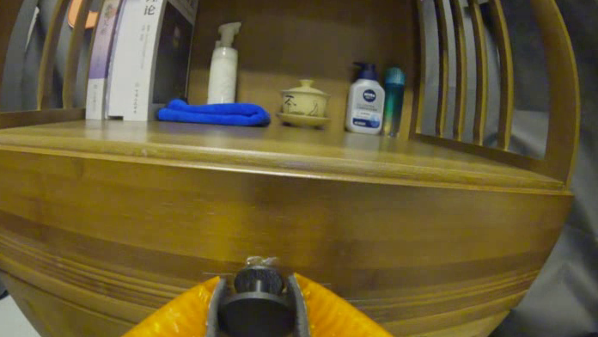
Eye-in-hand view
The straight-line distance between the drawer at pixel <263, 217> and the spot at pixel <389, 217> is 6.5 cm.
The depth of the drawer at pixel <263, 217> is 13.1 cm.
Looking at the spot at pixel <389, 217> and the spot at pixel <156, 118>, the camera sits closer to the spot at pixel <389, 217>.
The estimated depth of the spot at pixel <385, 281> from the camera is 14.7 cm.
